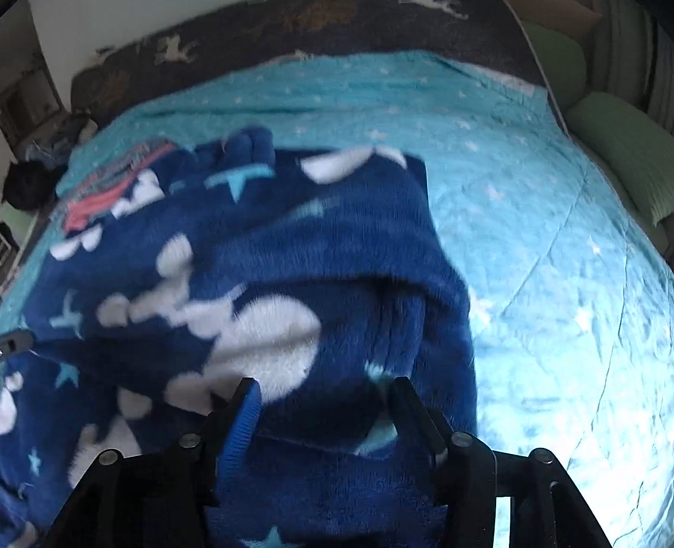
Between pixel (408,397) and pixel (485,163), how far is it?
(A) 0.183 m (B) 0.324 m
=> (B)
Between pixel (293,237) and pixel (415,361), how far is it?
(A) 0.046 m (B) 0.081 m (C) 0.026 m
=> (B)
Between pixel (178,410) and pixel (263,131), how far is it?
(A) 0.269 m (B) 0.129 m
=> (A)
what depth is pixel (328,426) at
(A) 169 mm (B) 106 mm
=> (B)
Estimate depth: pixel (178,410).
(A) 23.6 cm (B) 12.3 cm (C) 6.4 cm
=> (B)
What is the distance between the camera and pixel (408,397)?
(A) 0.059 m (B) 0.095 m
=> (B)
